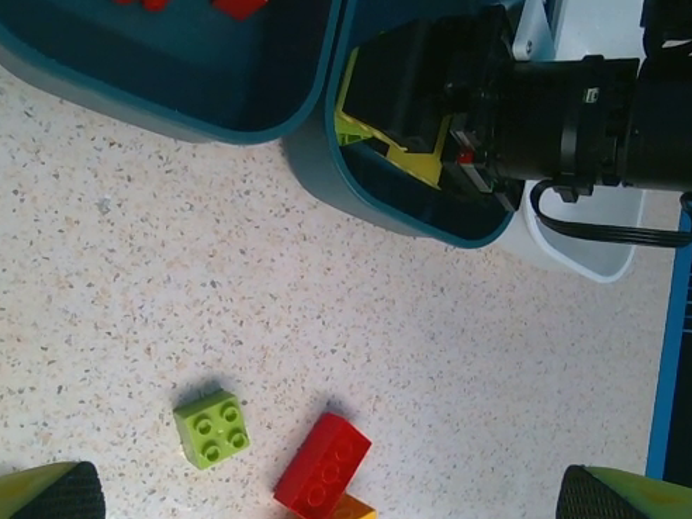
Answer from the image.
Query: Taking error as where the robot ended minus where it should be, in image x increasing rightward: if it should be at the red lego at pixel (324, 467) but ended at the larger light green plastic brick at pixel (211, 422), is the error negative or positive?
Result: negative
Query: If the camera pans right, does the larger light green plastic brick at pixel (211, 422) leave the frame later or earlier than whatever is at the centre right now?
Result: earlier
